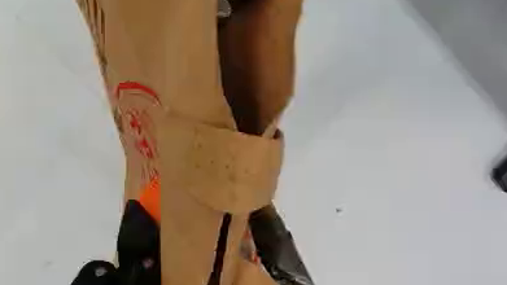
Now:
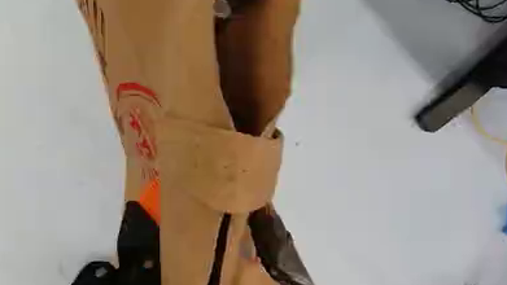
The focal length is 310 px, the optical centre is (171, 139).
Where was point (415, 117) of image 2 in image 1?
[493, 174]
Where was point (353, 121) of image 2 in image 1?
[413, 181]
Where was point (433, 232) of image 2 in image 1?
out of view
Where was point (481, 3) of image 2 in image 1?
out of view
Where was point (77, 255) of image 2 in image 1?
out of view
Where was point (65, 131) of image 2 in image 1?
[29, 193]
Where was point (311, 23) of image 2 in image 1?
[358, 54]
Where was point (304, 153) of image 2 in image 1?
[348, 223]
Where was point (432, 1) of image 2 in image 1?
out of view
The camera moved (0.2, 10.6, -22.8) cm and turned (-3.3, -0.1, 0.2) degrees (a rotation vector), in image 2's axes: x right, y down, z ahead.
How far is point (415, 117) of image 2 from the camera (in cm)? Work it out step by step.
Same point in image 1: (493, 174)
Lens distortion: too large to triangulate
Depth by eye ≈ 91.2 cm
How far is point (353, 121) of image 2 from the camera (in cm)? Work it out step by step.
Same point in image 1: (413, 181)
Lens distortion: small
Without the rotation = (413, 181) rotated by (3.3, 0.1, -0.2) degrees = (413, 162)
Shift in x = 413 - 353 = 60 px
Pixels from centre = 413 - 171 = 242 px
Depth = (focal length * move right - pixels from centre * move ahead) / shift = (310 * 0.2 - 242 * (-22.8)) / 60 = (62 - (-5517.6)) / 60 = 5579.6 / 60 = 93.0 cm
